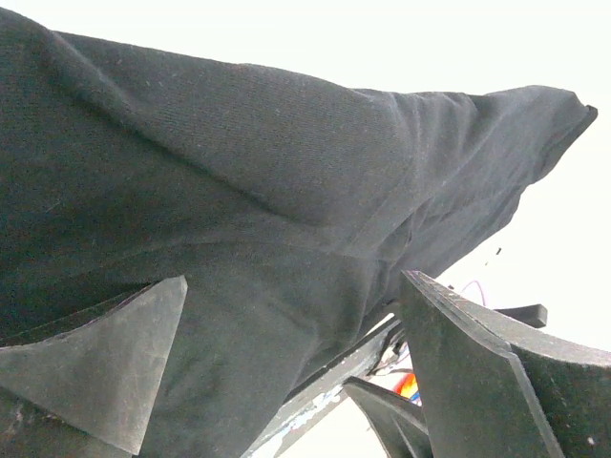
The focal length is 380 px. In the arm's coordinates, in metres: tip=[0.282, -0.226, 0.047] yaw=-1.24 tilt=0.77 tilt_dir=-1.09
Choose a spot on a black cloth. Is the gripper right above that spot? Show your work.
Black cloth: pixel (283, 188)
Spot straight below the gripper: (258, 252)
Gap right in the image ≈ 0.011 m
Gap up in the image ≈ 0.031 m
Image right, in the arm's axes = (cos(yaw), sin(yaw)) = (cos(-1.24), sin(-1.24)) = (0.325, -0.946)
Image up, in the arm's axes = (-sin(yaw), cos(yaw)) = (0.946, 0.325)
Move = gap right × image right + gap up × image up = 0.011 × (0.325, -0.946) + 0.031 × (0.946, 0.325) = (0.033, 0.000) m
Target = tip + move = (0.282, -0.226) + (0.033, 0.000) = (0.315, -0.226) m
Distance to move = √(0.033² + 0.000²) = 0.033 m
Lined up (within 0.02 m)? 0.033 ≥ 0.02, so no
